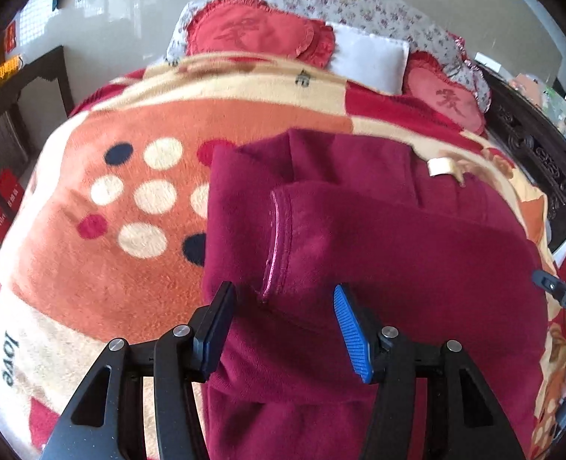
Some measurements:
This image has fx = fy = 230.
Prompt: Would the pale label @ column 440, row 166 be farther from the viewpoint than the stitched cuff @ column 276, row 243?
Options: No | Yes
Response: Yes

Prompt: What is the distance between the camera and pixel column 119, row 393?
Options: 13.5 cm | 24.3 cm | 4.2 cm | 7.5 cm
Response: 4.2 cm

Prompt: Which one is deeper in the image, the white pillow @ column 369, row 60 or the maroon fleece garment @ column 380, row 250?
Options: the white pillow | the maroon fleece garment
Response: the white pillow

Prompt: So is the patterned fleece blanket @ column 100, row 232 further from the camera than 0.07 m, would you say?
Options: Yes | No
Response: Yes

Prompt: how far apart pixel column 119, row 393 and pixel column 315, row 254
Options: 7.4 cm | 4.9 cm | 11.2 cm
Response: 11.2 cm

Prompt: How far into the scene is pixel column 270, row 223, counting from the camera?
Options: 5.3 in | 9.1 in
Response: 5.3 in

